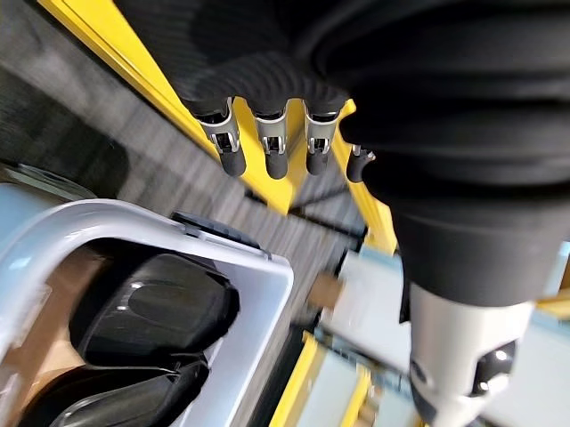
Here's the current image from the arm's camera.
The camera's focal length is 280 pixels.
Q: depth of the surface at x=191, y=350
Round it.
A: 43 cm
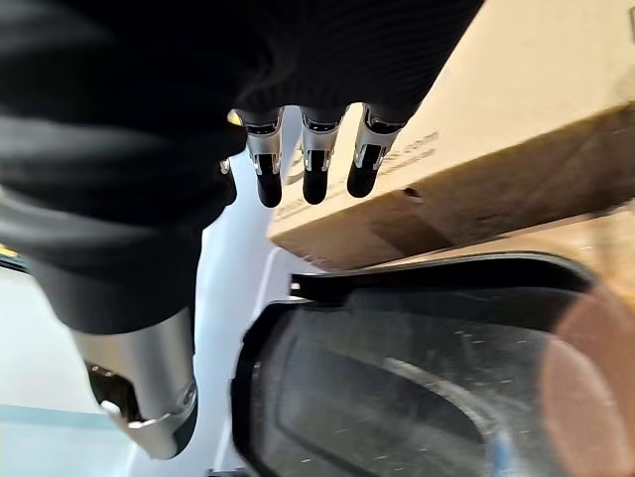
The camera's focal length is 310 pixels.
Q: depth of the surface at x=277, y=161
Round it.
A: 16 cm
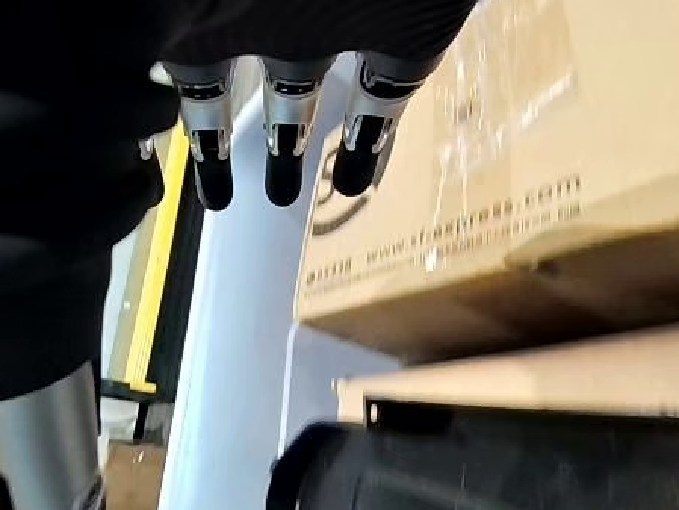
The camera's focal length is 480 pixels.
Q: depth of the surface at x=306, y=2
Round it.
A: 8 cm
